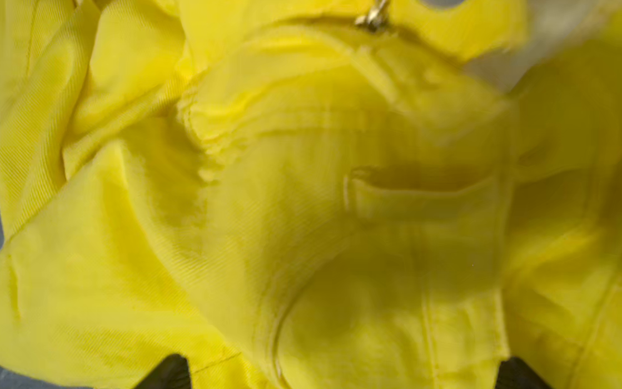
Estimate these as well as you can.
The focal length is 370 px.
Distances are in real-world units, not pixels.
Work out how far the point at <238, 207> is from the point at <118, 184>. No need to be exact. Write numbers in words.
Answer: Three inches.
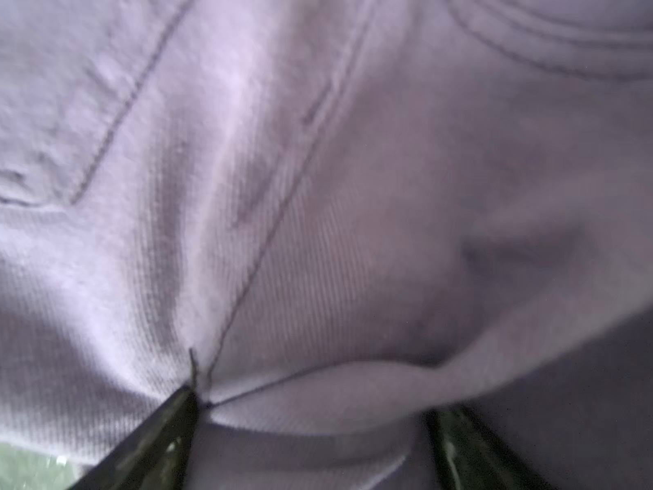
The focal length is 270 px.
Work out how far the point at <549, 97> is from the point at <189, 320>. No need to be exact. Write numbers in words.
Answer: Five inches.
